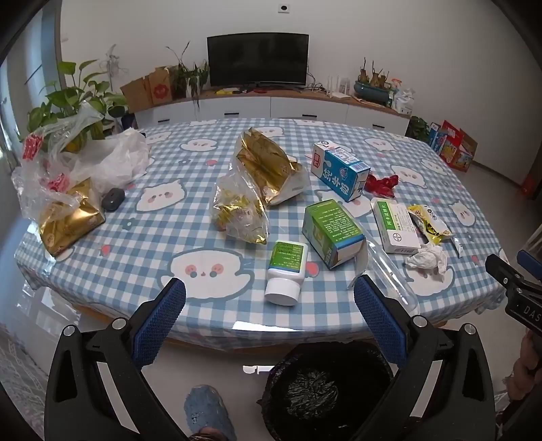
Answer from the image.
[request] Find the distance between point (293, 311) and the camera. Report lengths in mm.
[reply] 226 mm
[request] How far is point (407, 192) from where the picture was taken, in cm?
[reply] 38 cm
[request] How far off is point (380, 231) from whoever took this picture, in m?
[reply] 0.30 m
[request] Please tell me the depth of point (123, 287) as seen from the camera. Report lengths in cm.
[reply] 23 cm
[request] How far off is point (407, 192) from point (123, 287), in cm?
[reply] 55 cm
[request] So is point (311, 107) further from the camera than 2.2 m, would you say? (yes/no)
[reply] no
